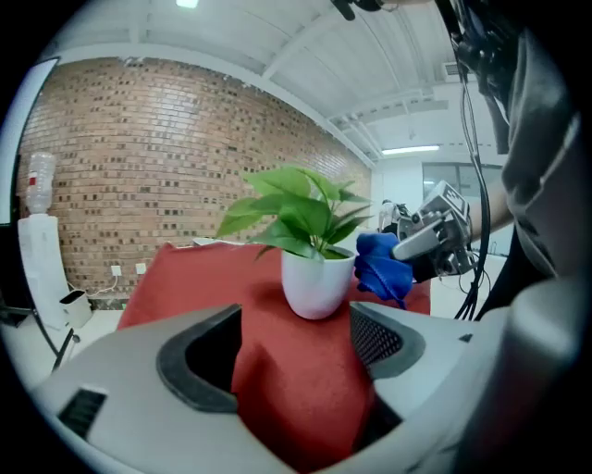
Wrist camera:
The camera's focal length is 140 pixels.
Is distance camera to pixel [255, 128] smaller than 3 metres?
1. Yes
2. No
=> 1
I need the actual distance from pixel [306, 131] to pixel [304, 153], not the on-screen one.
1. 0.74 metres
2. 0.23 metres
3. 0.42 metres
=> 3
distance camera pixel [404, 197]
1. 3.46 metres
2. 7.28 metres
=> 1
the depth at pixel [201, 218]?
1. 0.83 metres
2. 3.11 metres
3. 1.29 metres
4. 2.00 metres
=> 3
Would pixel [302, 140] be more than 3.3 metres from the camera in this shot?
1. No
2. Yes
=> 1
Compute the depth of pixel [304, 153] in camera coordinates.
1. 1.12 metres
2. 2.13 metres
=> 2
